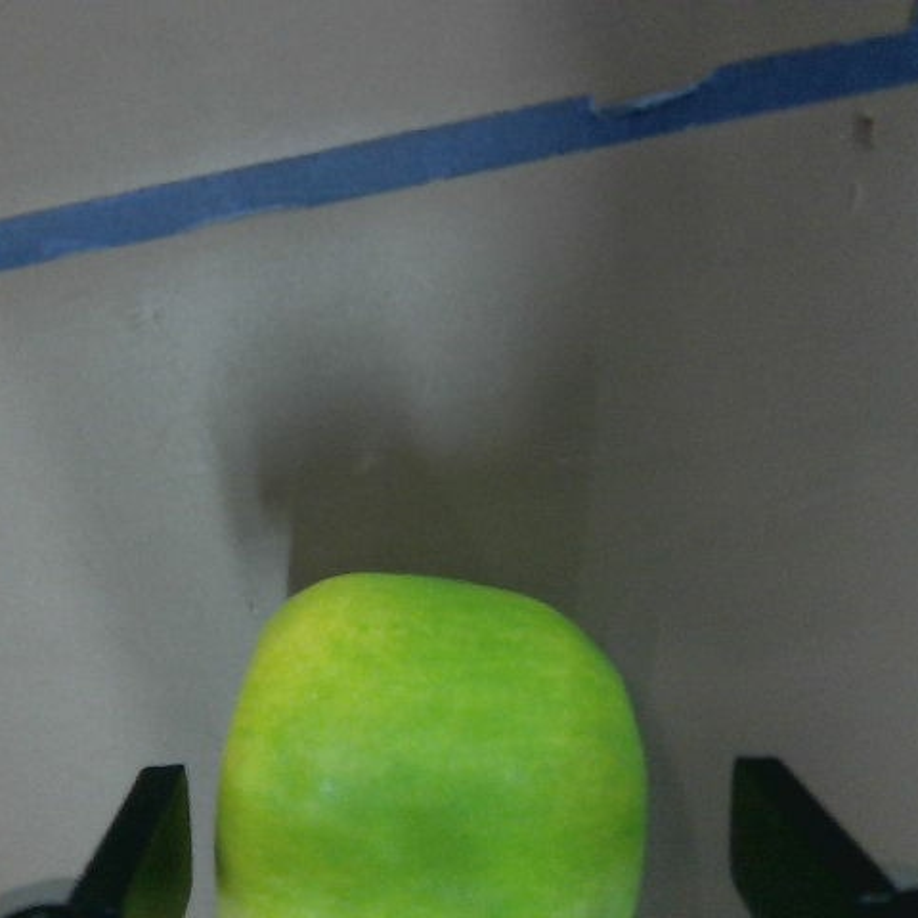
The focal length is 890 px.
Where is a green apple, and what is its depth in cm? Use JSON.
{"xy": [433, 756], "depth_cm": 13.7}
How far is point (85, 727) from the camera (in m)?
0.202
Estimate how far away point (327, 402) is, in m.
0.175
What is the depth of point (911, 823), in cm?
19.4
